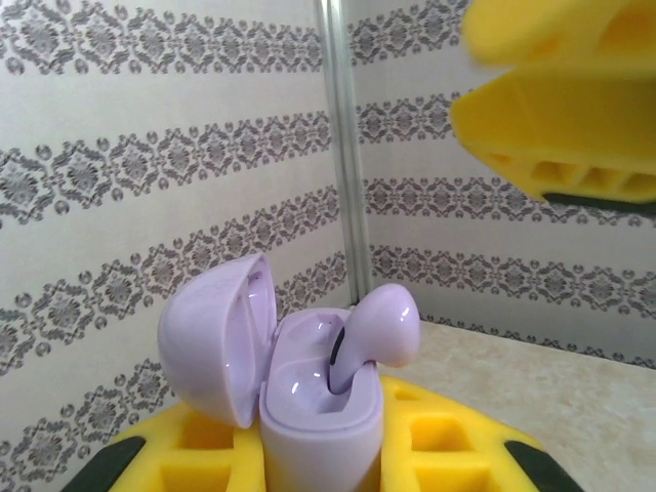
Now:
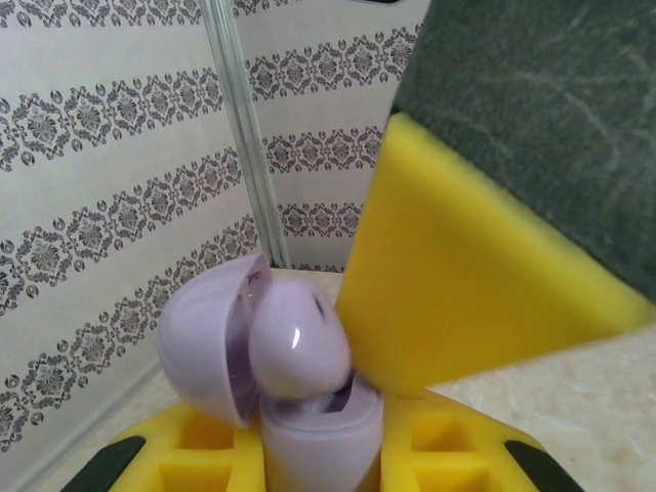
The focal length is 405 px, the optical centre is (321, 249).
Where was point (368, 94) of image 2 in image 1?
hidden
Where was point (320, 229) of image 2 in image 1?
[410, 273]
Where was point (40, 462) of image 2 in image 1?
hidden
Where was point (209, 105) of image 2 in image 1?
[318, 145]
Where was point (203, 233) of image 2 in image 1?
[297, 264]
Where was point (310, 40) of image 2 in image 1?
[423, 90]
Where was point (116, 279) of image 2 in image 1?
hidden
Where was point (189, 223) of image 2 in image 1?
[285, 254]
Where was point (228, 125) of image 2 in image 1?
[332, 165]
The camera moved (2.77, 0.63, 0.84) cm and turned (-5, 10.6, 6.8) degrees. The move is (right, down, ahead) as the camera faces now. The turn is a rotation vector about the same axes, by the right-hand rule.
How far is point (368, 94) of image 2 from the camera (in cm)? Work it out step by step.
Same point in image 1: hidden, so can't triangulate
Depth by eye ≈ 63.1 cm
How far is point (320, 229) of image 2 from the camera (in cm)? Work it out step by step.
Same point in image 1: (410, 273)
Lens distortion: small
Without the rotation = (410, 273) rotated by (5, -10.6, -6.8) degrees = (334, 231)
Parallax in x = 334 − 320 = 14 px
Pixels from centre = 334 − 321 = 13 px
Depth = (focal length × move right − pixels from centre × move ahead) ÷ parallax = (405 × 2.77 − 13 × 0.84) ÷ 14 = (1121.85 − 10.92) ÷ 14 = 1110.93 ÷ 14 = 79.4 cm
